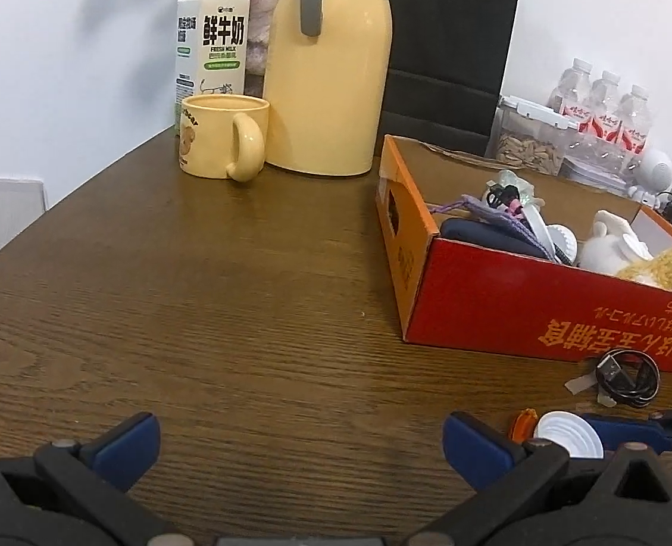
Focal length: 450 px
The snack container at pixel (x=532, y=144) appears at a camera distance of 0.572 metres.
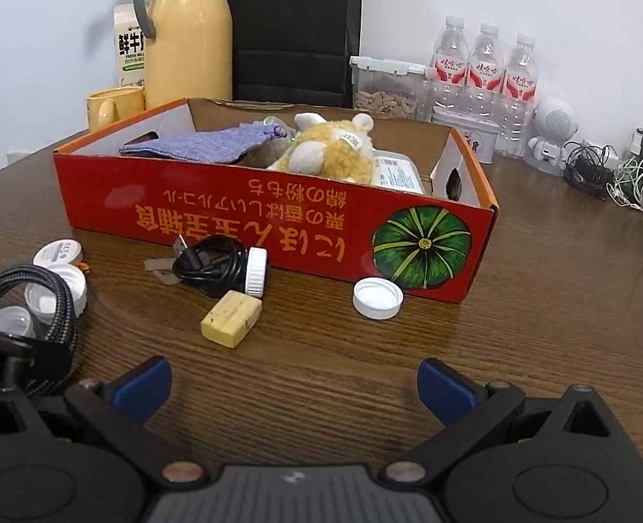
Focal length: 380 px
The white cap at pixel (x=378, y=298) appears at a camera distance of 0.223 metres.
